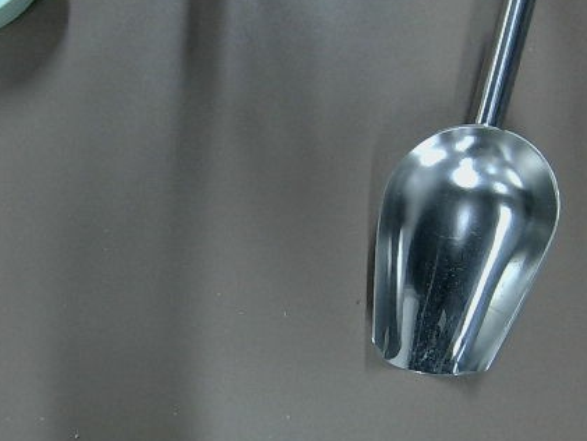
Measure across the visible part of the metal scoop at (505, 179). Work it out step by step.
Physical size ≈ 8.0 cm
Edges: (423, 142), (558, 203)
Apparent size = √((558 − 423)² + (203 − 142)²) = 148 px
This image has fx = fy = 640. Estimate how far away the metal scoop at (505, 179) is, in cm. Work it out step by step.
Distance = focal length × physical size / apparent size = 640 × 8.0 / 148 = 34.6 cm
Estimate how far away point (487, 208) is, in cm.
36.5
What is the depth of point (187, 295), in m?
0.406
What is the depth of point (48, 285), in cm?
41.2
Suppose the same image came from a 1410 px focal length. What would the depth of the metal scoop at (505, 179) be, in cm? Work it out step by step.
Distance = focal length × physical size / apparent size = 1410 × 8.0 / 148 = 76.2 cm
